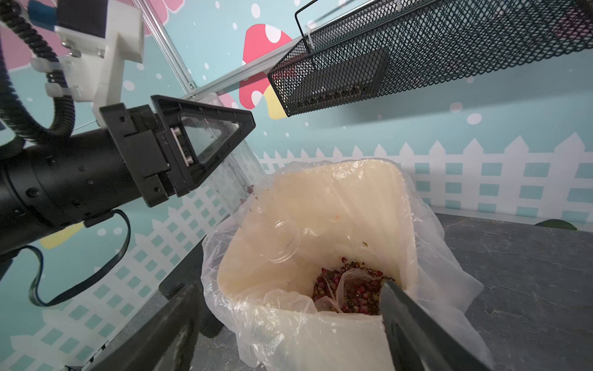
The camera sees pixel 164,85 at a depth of 721 mm.
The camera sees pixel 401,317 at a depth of 78 mm.
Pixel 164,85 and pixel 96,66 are 681 mm apart.
